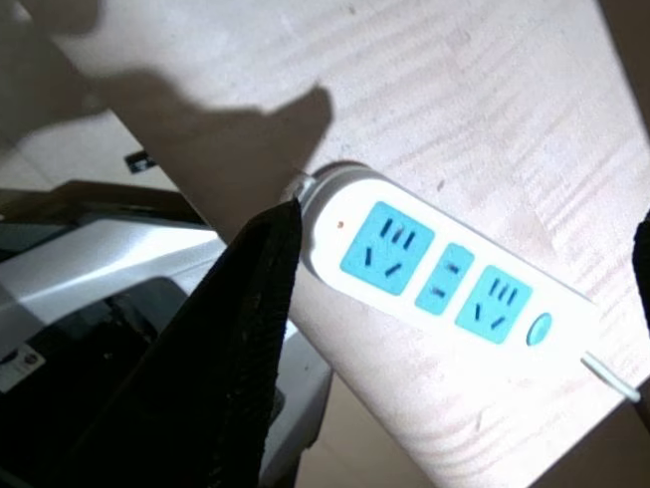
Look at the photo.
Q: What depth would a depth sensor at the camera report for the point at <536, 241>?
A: 13.1 inches.
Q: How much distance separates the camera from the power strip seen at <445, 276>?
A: 11.4 inches.
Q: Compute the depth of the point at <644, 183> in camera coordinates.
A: 13.6 inches.
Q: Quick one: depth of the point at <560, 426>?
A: 14.8 inches.
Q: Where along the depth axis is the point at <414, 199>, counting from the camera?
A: 10.9 inches.
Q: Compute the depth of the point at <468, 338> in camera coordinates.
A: 11.9 inches.
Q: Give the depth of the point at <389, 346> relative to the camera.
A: 12.7 inches.
